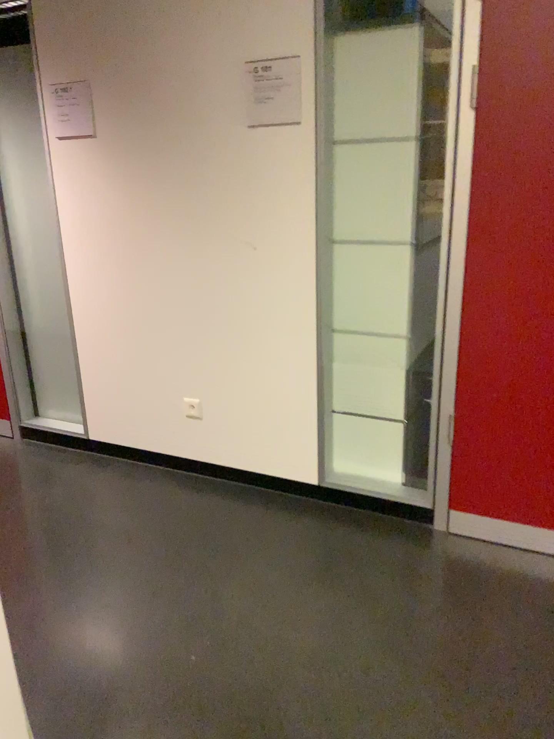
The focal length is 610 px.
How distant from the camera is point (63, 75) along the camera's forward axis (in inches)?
99.3

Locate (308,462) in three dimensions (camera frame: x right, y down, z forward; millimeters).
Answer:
(136, 416, 2541)

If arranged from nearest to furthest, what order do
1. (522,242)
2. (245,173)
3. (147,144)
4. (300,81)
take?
(522,242) → (300,81) → (245,173) → (147,144)

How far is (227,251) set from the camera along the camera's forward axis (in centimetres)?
243

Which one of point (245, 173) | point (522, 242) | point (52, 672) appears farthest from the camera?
point (245, 173)

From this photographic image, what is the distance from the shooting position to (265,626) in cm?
189

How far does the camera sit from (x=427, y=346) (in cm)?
232

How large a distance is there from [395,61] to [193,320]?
1.24 m

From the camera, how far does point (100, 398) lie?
296 centimetres

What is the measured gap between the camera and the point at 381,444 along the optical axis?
2.51 meters

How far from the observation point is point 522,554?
2211mm

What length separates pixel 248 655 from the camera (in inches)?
70.3

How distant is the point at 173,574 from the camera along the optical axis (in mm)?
2152

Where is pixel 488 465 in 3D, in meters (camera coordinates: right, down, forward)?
(0.76, 0.37, 2.21)

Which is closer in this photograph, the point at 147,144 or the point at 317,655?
the point at 317,655

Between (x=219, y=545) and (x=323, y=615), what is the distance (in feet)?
1.74

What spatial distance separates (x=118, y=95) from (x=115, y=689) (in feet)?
6.91

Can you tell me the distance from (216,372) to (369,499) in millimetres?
825

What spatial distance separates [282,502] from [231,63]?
1713mm

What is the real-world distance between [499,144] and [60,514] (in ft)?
7.08

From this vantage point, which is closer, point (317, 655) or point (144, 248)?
point (317, 655)

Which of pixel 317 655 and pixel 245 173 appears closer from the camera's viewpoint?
pixel 317 655

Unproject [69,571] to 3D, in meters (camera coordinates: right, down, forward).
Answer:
(-0.74, 0.75, 2.19)
